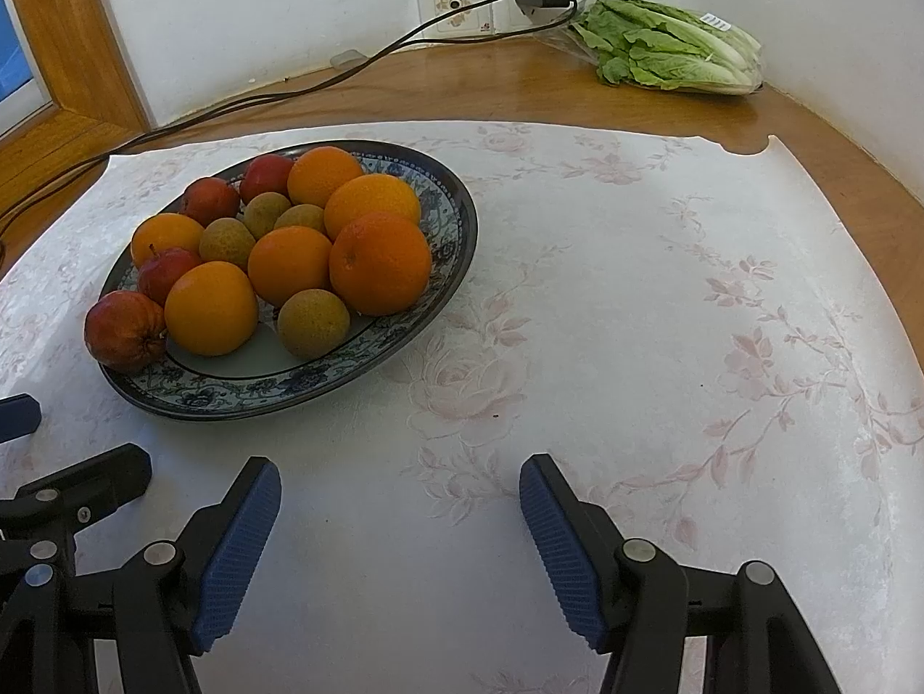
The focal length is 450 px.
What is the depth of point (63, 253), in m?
0.253
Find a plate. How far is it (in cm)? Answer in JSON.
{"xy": [257, 379], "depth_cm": 15.1}
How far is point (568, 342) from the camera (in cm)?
15.1
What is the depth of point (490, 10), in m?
0.412
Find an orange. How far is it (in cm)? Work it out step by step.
Position in the image: (378, 260)
Edge pixels: (380, 212), (380, 315)
Span in the image = 315 - 212 = 103 px
Physical span ~ 3.5 cm
Depth = focal length * physical span / span in the image = 450 * 3.5 / 103 = 15.3 cm
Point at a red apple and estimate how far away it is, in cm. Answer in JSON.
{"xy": [125, 329], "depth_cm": 13.6}
